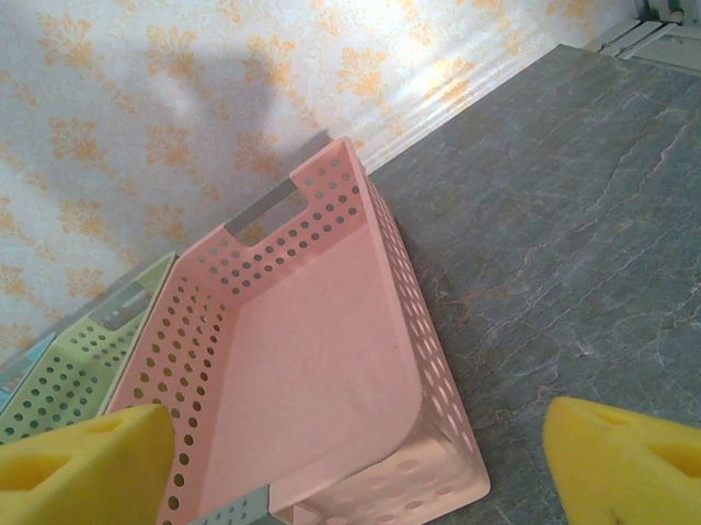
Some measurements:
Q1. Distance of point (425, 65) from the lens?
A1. Approx. 44.3 centimeters.

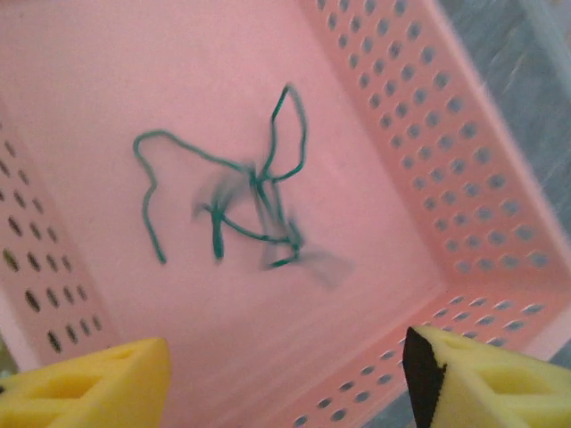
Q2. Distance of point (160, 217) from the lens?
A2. Approx. 19.0 centimeters.

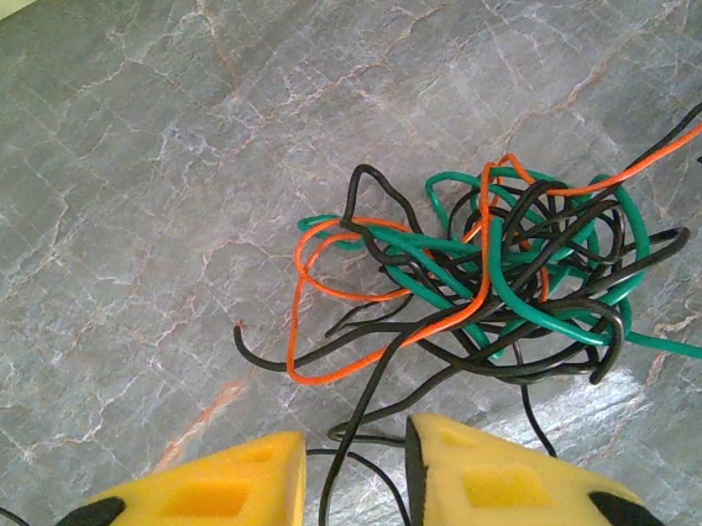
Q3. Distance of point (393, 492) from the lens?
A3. Approx. 17.7 centimeters.

